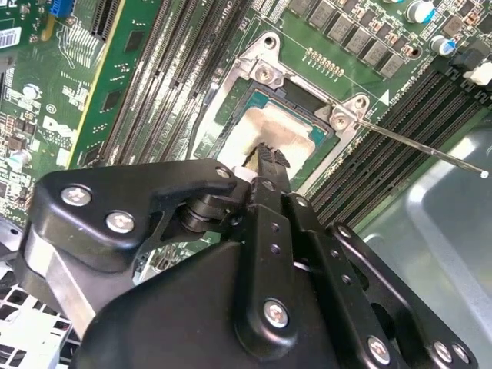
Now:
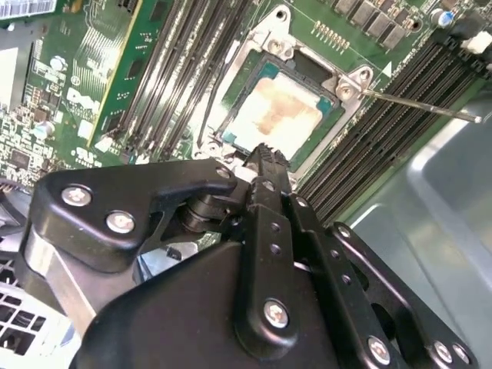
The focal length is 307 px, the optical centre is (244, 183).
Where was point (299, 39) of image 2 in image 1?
[289, 67]
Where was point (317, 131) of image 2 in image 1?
[311, 161]
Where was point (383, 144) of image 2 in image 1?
[381, 174]
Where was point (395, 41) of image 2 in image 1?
[393, 70]
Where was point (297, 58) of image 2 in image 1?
[288, 86]
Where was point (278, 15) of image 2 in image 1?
[266, 42]
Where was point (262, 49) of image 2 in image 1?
[250, 77]
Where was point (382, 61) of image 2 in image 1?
[379, 89]
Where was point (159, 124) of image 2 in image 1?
[142, 153]
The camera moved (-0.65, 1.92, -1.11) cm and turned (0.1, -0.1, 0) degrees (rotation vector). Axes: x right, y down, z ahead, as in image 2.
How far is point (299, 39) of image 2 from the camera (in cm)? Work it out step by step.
Match in image 1: (289, 67)
Lens distortion: small
Corrected for the turn = (289, 67) rotated by (-0.1, 0.1, 0) degrees = (290, 68)
Disparity in y = 68 - 39 = 29 px
Pixels from centre = 68 - 183 = -115 px
Depth = (focal length * move down - pixels from centre * move ahead) / disparity = (307 * 1.92 - (-115) * (-1.11)) / 29 = (589.44 - 127.65) / 29 = 461.79 / 29 = 15.9 cm
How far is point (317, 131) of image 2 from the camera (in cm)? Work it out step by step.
Match in image 1: (311, 161)
Lens distortion: small
Corrected for the turn = (311, 161) rotated by (-0.1, 0.1, 0) degrees = (312, 162)
Disparity in y = 162 - 131 = 31 px
Pixels from centre = 162 - 183 = -21 px
Depth = (focal length * move down - pixels from centre * move ahead) / disparity = (307 * 1.92 - (-21) * (-1.11)) / 31 = (589.44 - 23.31) / 31 = 566.13 / 31 = 18.3 cm
